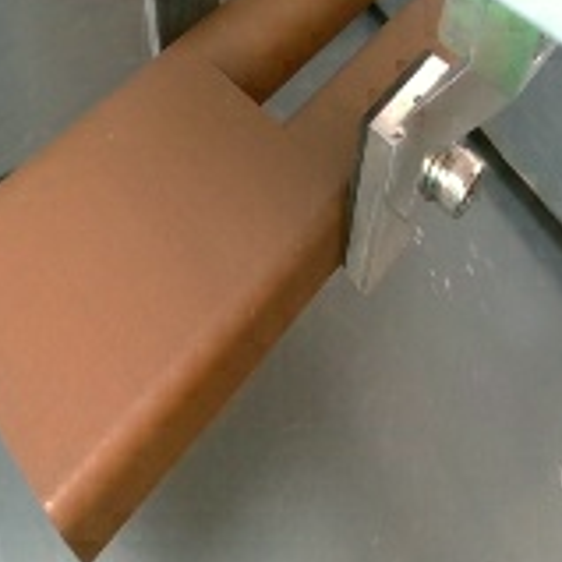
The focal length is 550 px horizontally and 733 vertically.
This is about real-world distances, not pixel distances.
line length point (164, 429) to point (312, 231) = 45 millimeters
straight-line distance point (213, 51) to point (330, 54) = 170 millimeters
point (100, 160) distance to camera = 125 millimeters
nearer to lens (point (213, 51) / point (514, 489)) = Point (213, 51)
point-to-point distance point (514, 489)–point (100, 160) = 175 millimeters
